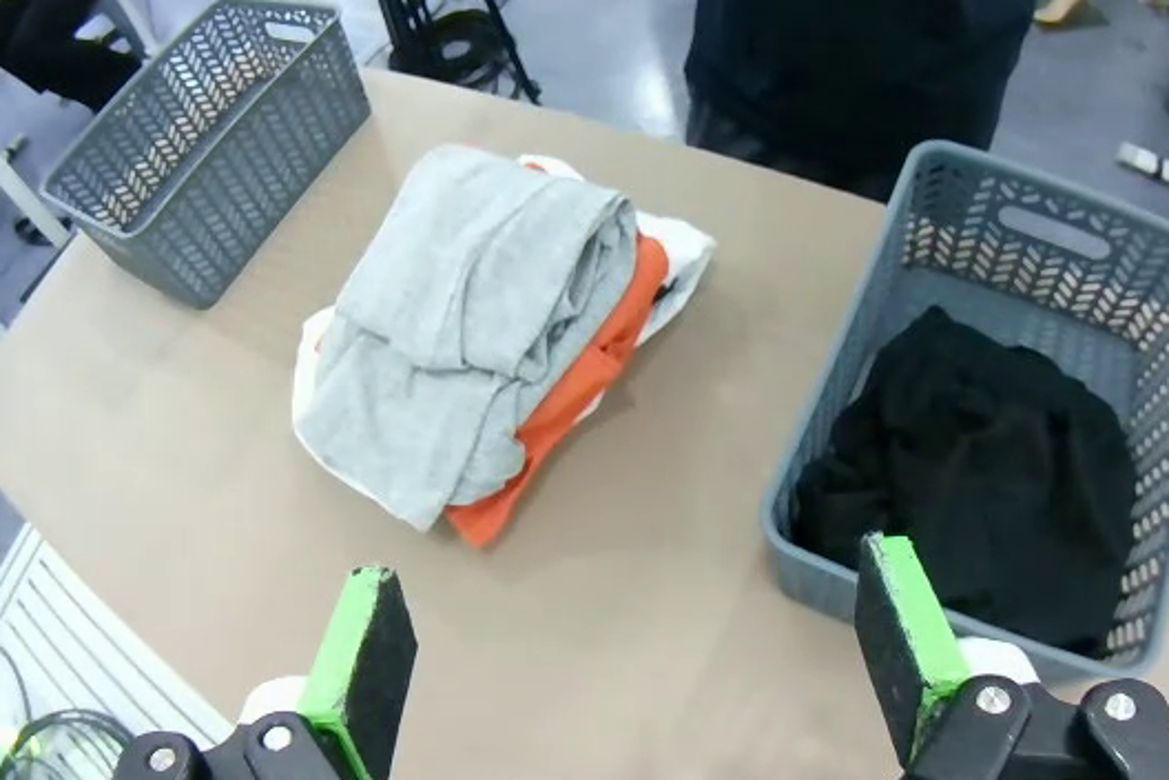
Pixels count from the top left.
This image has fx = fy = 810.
Tell me how long the light grey soft garment seen at (494, 269) is, end to end. Answer in cm. Use a full sentence.
Tip to tip, the light grey soft garment seen at (494, 269) measures about 24.0 cm.
If I drew a straight line from the light grey soft garment seen at (494, 269) to the black garment seen at (970, 450), how long would it be, in cm? Use a full sentence.
Between the light grey soft garment seen at (494, 269) and the black garment seen at (970, 450), the distance is 31.2 cm.
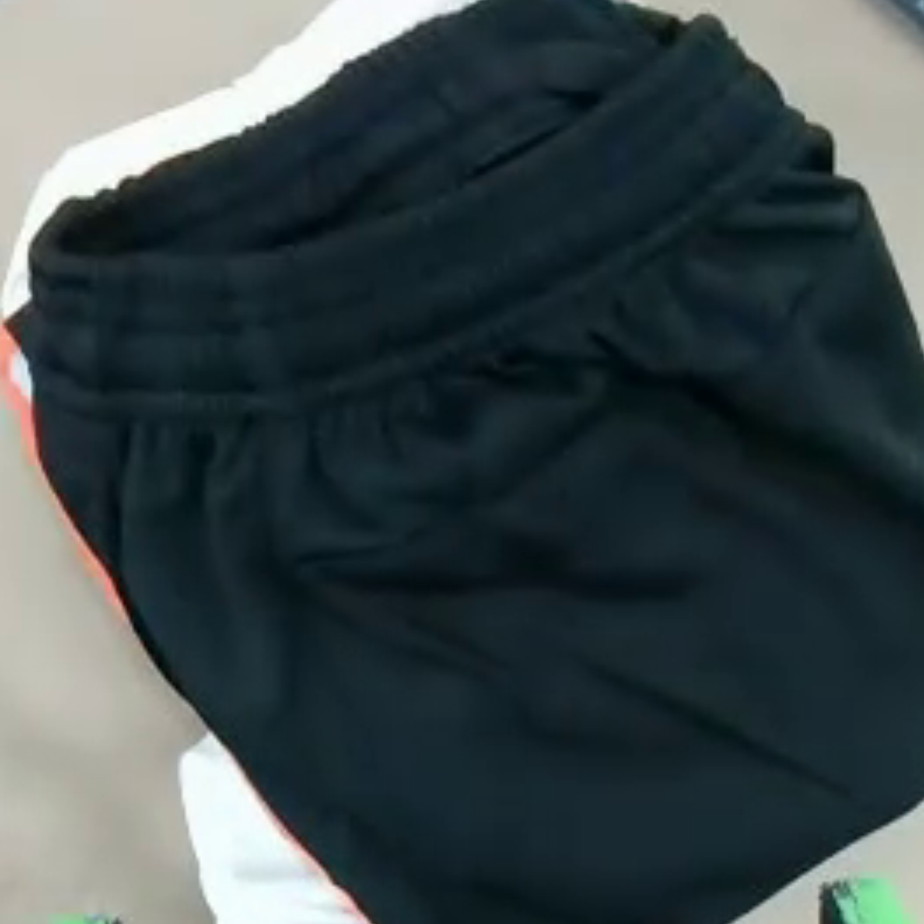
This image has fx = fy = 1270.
If I drew a straight line from the black garment seen at (495, 432) to the stretchy ribbed waistband seen at (495, 162), how long would it be, in cm? Use a full sentence.
Between the black garment seen at (495, 432) and the stretchy ribbed waistband seen at (495, 162), the distance is 5.4 cm.
